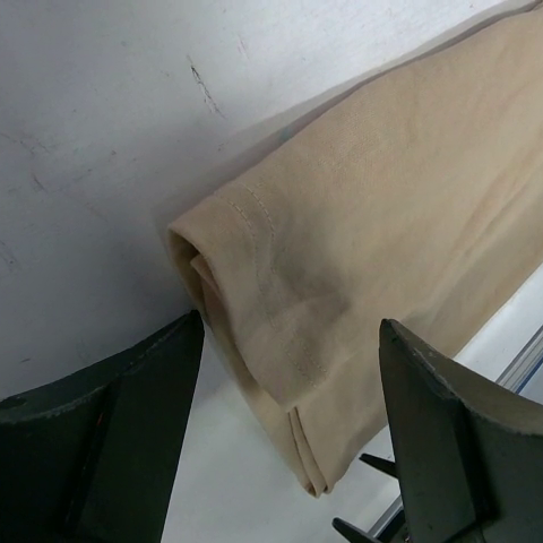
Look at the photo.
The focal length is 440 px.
how much left or right till im lined up with the tan cloth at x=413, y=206
Report lengths in inches. Number only. Use signs: + is right. 2.0
How much further along its pointing direction must the tool tip go to reach the level of the tan cloth (inches)? Number only. 2.3
